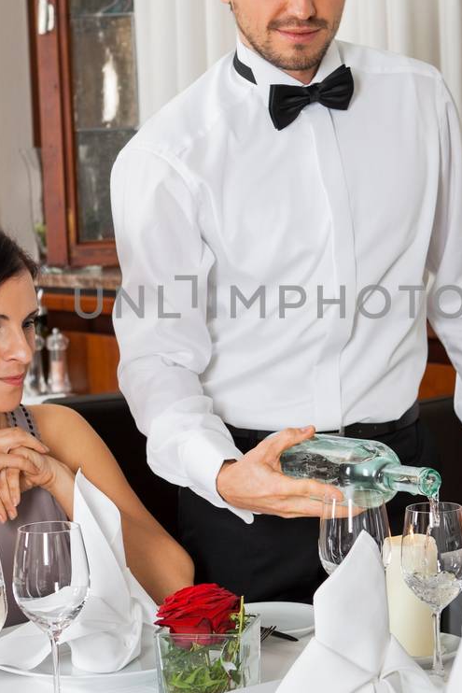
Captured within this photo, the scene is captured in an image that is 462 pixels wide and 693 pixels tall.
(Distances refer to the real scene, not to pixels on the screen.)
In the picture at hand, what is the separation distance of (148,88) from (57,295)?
0.83 m

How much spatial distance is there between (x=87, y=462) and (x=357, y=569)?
35.1 inches

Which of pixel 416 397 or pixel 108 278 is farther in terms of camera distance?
pixel 108 278

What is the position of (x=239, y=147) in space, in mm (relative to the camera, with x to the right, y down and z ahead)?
(13, -304, 2381)

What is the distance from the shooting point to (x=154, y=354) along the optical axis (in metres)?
2.27

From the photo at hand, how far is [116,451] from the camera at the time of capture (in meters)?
3.04

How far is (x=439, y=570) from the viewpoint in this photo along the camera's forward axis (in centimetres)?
169

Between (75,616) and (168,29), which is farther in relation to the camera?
(168,29)

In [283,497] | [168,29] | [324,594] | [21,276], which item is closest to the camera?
[324,594]

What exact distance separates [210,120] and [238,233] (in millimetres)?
183

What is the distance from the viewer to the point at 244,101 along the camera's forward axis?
7.87ft

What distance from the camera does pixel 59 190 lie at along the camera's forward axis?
16.3 feet

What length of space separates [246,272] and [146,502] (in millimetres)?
868

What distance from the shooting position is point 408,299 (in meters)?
2.38

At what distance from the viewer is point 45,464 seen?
7.22 feet

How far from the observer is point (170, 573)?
2.26 meters

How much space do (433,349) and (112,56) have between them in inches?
66.9

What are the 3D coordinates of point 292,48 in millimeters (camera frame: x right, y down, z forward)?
(91, -440, 2298)

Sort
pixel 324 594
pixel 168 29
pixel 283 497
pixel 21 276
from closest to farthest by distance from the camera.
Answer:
pixel 324 594 → pixel 283 497 → pixel 21 276 → pixel 168 29

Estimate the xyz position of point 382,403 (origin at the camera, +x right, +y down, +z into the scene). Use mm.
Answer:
(227, 86, 2353)

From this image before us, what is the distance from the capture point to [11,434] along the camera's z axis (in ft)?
7.12

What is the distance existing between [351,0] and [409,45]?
0.25m

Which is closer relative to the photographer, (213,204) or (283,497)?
(283,497)
